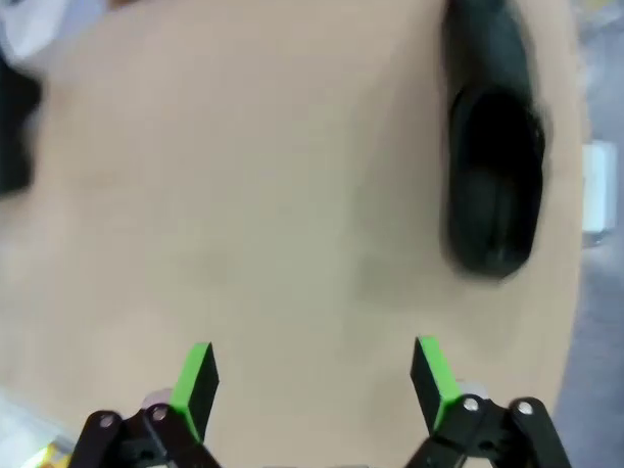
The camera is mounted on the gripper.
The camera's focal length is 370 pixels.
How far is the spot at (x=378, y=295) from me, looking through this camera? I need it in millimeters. 324 millimeters
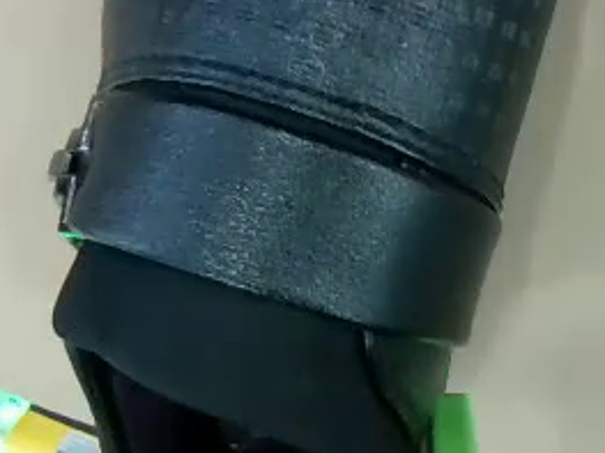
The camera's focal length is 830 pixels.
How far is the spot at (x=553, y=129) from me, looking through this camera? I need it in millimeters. 180 millimeters
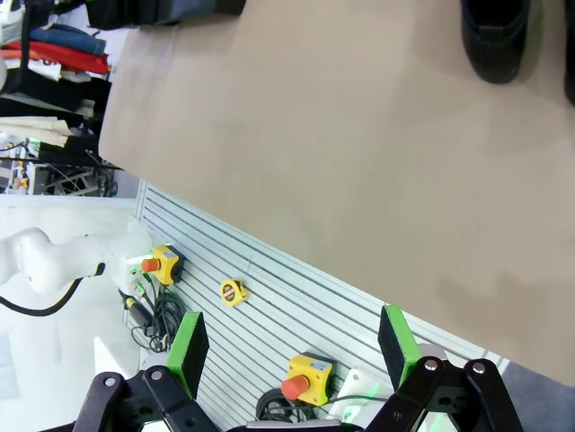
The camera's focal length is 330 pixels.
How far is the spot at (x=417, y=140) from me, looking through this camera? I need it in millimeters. 356 millimeters
